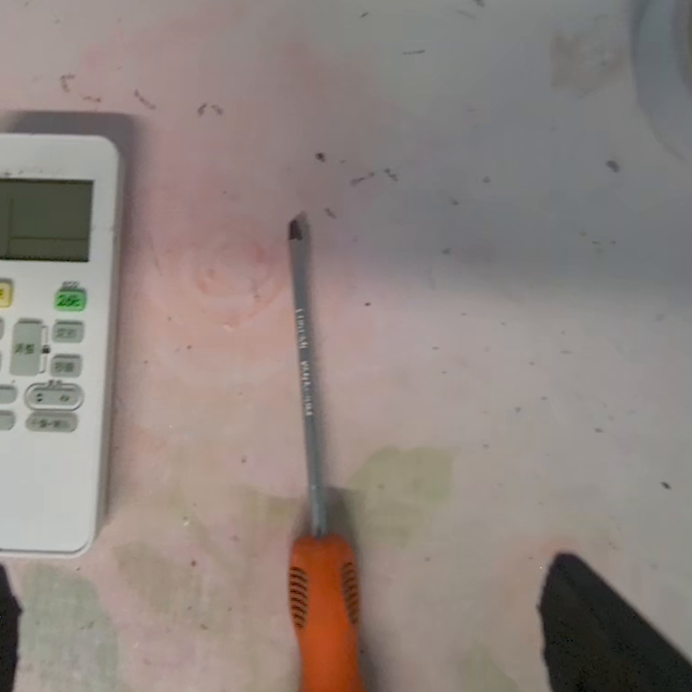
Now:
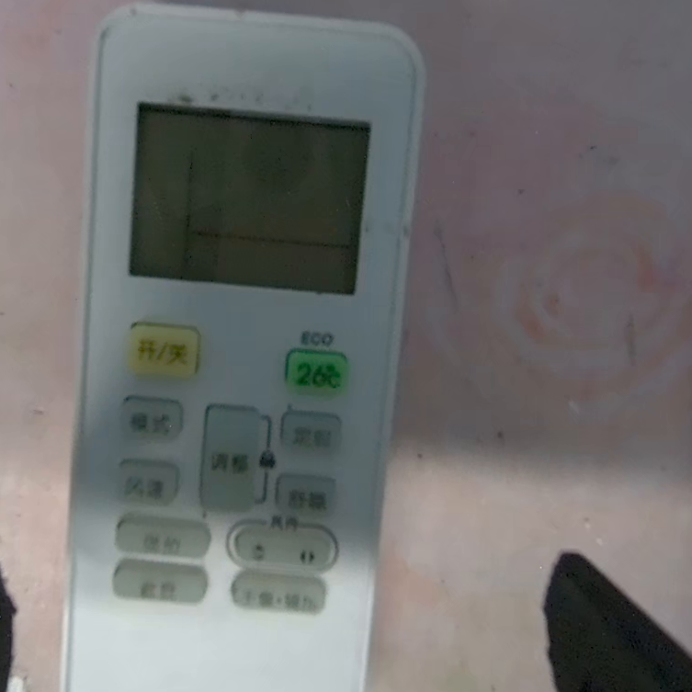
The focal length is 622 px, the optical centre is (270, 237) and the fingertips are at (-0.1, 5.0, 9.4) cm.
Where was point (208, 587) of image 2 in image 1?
[15, 420]
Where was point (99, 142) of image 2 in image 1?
out of view
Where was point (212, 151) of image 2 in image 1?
[20, 198]
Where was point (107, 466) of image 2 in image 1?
out of view
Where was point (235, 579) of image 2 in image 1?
[29, 416]
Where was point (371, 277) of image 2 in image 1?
[96, 252]
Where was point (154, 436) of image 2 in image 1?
out of view
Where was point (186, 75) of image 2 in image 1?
[8, 163]
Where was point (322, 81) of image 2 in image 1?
[71, 162]
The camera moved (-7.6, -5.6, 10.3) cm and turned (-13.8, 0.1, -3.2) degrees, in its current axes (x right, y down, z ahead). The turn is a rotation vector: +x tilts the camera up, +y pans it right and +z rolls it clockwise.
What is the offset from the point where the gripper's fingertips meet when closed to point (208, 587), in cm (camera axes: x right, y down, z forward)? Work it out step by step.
Same point in image 1: (15, 420)
Lens distortion: small
Without the rotation = (15, 420) rotated by (13.8, -0.1, 3.2) degrees = (18, 252)
Parallax in y = 252 - 587 = -335 px
Pixels from centre = 252 - 237 = 15 px
Depth = (focal length * move down - pixels from centre * move ahead) / parallax = (622 * (-5.6) - 15 * 10.3) / (-335) = (-3483.2 - 154.5) / (-335) = -3637.7 / (-335) = 10.9 cm
Right of the camera ≈ -1.1 cm
Down from the camera ≈ 5.8 cm
Offset = (right, down, depth) - fingertips = (-1.1, 5.8, 10.9) - (-0.1, 5.0, 9.4) = (-1.0, 0.8, 1.5) cm
Between the fingers? maybe
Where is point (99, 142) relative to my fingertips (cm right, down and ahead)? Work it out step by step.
Same point in image 1: out of view, so can't triangulate
Depth by eye ≈ 10.4 cm
Right of the camera = (x - centre x) * depth / focal length = (99 - 270) * 10.4 / 622 = -2.9 cm
Down from the camera = (y - centre y) * depth / focal length = (142 - 237) * 10.4 / 622 = -1.6 cm
Offset = (right, down, depth) - fingertips = (-2.9, -1.6, 10.4) - (-0.1, 5.0, 9.4) = (-2.8, -6.6, 1.0) cm
Between the fingers? no
